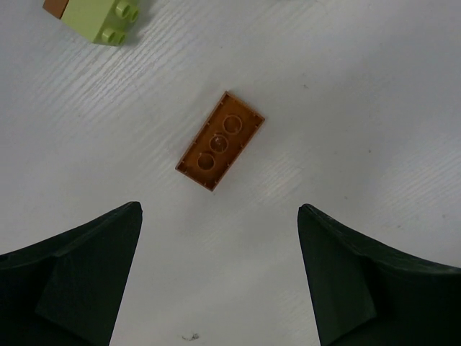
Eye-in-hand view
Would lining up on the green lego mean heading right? no
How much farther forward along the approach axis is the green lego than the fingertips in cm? Close to 7.3 centimeters.
